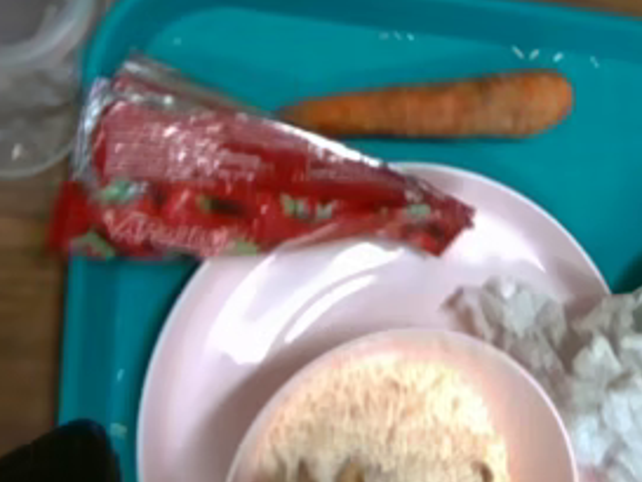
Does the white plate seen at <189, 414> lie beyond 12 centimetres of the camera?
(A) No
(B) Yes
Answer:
B
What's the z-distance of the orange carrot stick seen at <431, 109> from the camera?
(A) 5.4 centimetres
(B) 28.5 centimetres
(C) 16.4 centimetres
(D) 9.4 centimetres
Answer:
B
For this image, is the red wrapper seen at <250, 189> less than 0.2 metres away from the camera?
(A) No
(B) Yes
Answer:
A
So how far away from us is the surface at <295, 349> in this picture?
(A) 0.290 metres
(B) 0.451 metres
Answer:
A
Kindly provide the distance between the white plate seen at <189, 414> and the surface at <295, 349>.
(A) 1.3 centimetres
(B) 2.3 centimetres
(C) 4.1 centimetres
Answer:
C
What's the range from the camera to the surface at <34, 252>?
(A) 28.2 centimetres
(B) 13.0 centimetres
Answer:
A
